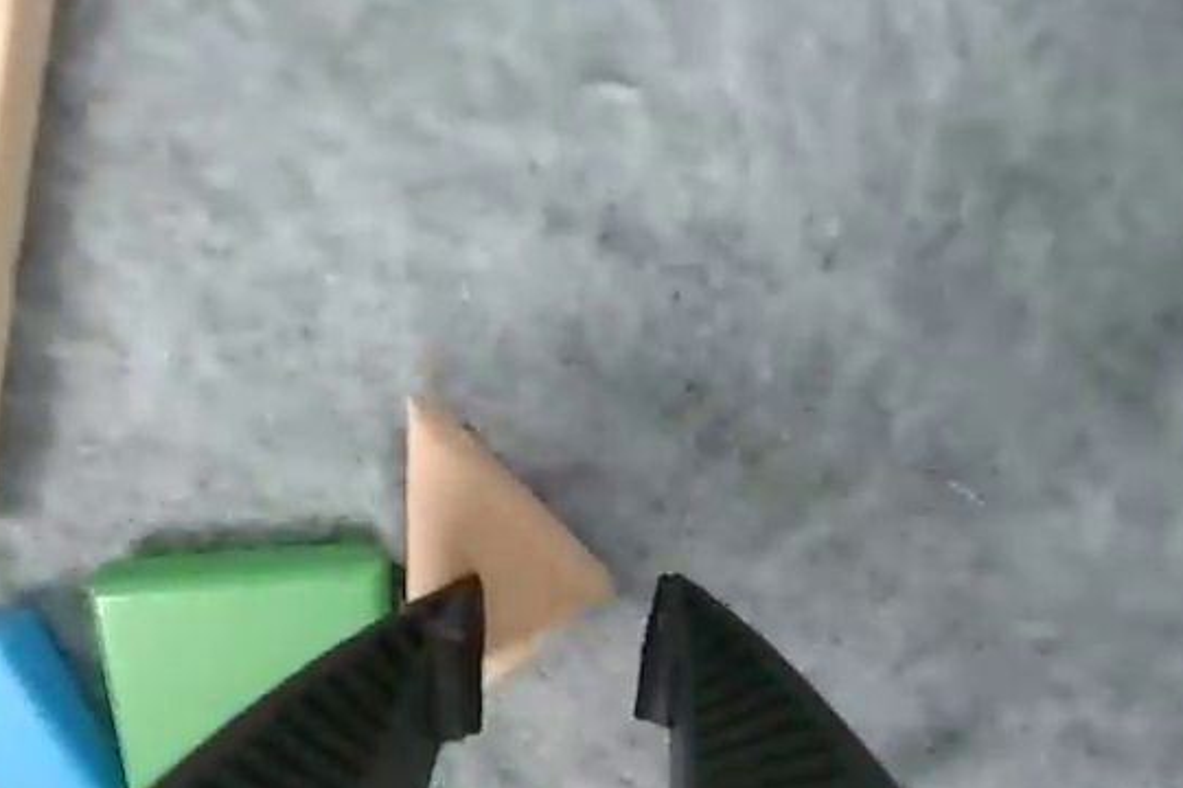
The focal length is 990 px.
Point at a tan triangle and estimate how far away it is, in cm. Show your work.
Pixel: (478, 524)
Edges: (411, 597), (522, 485)
Span in pixels = √((522 - 411)² + (597 - 485)²) = 158 px
Physical span ≈ 1.9 cm
Depth = focal length · physical span / span in pixels = 990 · 1.9 / 158 = 11.9 cm
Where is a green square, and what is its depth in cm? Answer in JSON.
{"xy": [200, 633], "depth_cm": 12.0}
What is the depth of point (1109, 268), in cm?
11.0
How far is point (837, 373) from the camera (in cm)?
11.6
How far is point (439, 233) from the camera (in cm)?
11.0
